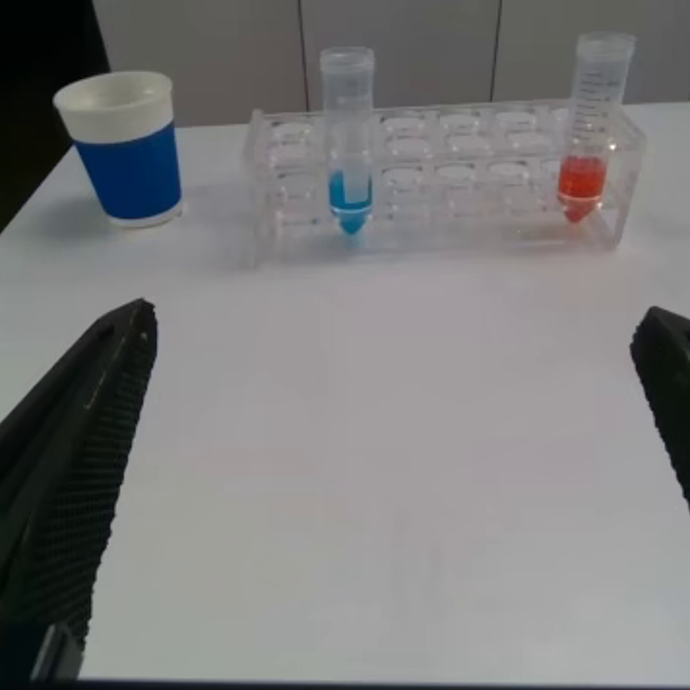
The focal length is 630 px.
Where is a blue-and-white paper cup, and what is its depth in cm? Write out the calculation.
Location: (134, 175)
Endpoints: (111, 74), (125, 225)
Apparent size = √((125 - 111)² + (225 - 74)²) = 152 px
Actual size ≈ 10.6 cm
Depth = focal length · actual size / apparent size = 630 · 10.6 / 152 = 43.9 cm
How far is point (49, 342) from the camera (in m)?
0.368
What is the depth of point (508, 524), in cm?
25.7
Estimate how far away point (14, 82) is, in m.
3.053
